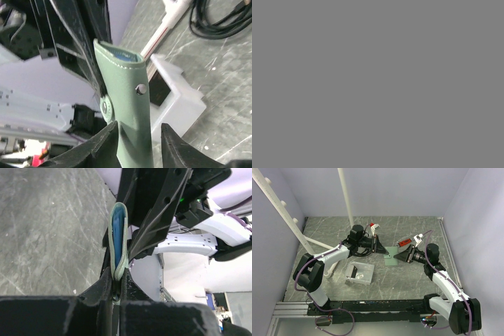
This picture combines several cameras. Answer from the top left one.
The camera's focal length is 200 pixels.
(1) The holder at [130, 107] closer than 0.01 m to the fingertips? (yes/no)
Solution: no
